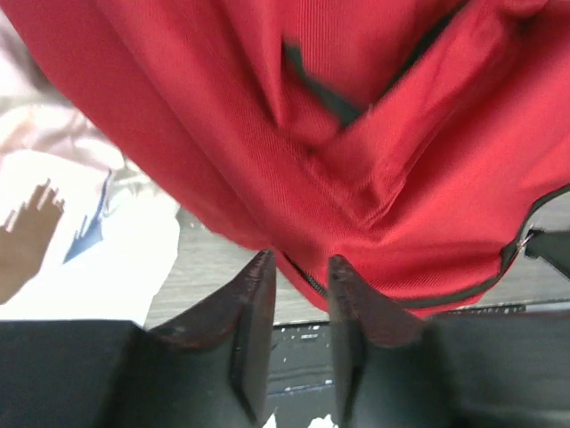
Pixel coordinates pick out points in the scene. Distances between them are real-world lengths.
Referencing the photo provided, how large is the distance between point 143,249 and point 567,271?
31.9cm

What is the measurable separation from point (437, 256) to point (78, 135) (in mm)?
229

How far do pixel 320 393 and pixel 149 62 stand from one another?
0.316 metres

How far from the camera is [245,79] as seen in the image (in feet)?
0.550

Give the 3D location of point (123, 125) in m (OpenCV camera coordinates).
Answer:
(-0.075, -0.042, 0.184)

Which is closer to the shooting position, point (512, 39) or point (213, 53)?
point (213, 53)

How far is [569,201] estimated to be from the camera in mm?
466

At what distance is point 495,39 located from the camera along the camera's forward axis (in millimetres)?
213

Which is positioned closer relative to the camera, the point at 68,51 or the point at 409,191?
the point at 68,51

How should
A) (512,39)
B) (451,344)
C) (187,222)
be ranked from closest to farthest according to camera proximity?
(451,344), (512,39), (187,222)

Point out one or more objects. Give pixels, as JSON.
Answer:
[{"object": "bag", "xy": [427, 134]}]

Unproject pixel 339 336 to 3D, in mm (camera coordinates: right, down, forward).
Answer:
(15, 32, 101)

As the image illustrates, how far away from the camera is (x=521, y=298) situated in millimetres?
460

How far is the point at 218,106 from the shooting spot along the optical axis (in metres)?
0.162

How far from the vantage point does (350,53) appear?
0.179 m

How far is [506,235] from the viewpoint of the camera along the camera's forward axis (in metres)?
0.276

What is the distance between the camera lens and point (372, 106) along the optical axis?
0.628ft
